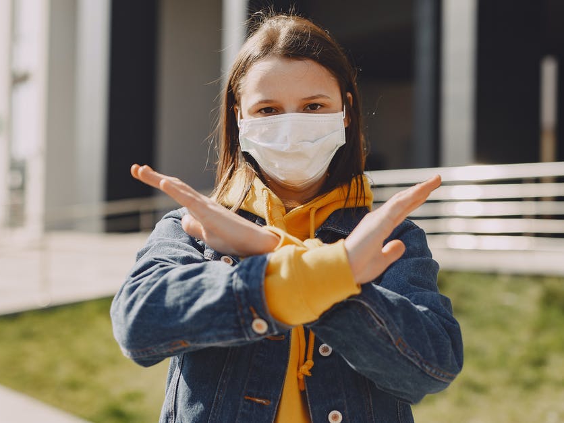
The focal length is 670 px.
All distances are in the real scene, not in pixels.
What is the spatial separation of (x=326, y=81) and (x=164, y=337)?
0.69m

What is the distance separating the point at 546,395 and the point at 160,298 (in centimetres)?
404

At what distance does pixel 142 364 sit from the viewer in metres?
1.46

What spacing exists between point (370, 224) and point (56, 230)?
17395mm

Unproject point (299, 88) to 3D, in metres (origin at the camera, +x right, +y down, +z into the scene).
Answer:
(0.04, -0.28, 1.51)

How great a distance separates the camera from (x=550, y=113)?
21.9 meters

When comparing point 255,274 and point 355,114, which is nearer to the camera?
point 255,274

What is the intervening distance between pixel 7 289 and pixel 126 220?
22.6 feet

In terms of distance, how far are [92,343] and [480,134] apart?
6.58 m

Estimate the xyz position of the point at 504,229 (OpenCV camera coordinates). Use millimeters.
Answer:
(2956, 241, 8870)

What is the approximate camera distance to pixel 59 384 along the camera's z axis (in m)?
5.90

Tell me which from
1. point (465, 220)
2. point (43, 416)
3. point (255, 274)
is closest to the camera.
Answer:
point (255, 274)

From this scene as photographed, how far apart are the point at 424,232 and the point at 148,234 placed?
1296 cm

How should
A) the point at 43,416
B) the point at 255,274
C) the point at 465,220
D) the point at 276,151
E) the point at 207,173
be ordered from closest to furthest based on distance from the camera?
the point at 255,274
the point at 276,151
the point at 43,416
the point at 465,220
the point at 207,173

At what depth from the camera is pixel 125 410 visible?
526 cm

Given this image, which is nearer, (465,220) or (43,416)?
(43,416)

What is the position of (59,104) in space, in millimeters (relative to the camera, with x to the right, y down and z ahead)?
(-5744, -2755, 17369)

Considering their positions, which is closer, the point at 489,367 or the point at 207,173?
the point at 489,367

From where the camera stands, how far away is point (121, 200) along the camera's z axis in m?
16.0

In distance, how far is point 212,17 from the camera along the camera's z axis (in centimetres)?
1811

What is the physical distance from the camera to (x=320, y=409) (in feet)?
4.63

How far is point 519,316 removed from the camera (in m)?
5.86

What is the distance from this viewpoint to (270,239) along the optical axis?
51.5 inches
